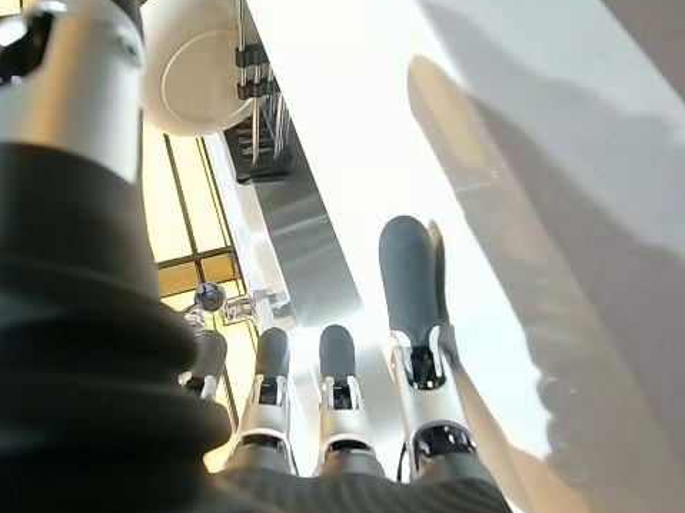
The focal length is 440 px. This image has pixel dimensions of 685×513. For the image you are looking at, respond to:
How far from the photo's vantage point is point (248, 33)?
0.44 meters

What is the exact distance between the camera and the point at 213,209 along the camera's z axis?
2.459 ft

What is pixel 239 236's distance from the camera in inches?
25.51

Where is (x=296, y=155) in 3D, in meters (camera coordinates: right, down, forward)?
(-0.067, -0.148, 0.640)

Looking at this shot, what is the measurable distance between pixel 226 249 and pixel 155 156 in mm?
250

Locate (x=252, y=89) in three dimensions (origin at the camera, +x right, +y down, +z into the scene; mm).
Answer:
(-102, -190, 497)

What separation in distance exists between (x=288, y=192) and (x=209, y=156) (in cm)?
21.0

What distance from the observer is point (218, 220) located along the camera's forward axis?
739 millimetres

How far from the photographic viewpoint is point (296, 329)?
0.55m

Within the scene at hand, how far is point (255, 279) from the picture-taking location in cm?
60.9

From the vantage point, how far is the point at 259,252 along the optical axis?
0.60m

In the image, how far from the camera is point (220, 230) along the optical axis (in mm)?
729

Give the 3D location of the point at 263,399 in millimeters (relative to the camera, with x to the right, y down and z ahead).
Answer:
(-25, 46, 140)

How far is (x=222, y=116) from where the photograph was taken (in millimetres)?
510
